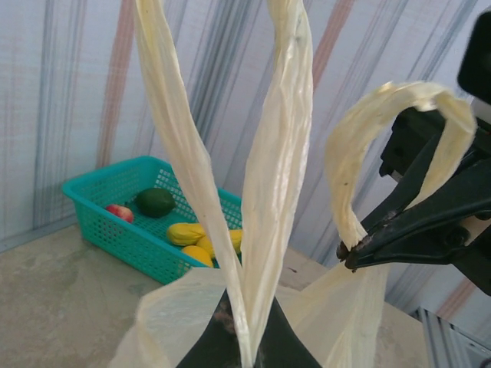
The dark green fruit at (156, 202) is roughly 7.4 cm across.
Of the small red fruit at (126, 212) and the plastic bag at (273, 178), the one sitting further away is the small red fruit.
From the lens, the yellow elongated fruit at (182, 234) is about 59.3 cm away.
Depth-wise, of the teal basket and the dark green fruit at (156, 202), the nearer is the teal basket.
